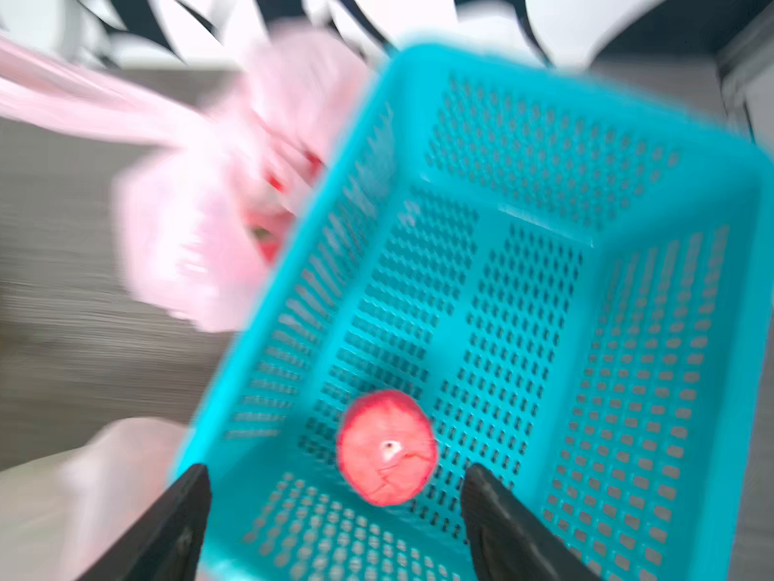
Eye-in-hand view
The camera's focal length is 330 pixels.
> Tell me whether the red apple at (x=386, y=448) is left or right of the end effector.
[A] right
[B] left
A
> Work out how far the gripper fingertips are from the teal basket at (x=647, y=262).
[A] 1 inch
[B] 12 inches
[C] 6 inches
[D] 3 inches
B
> So how far away from us is the red apple at (x=386, y=448) in this picture?
[A] 9 inches
[B] 17 inches
[C] 4 inches
[D] 2 inches
A
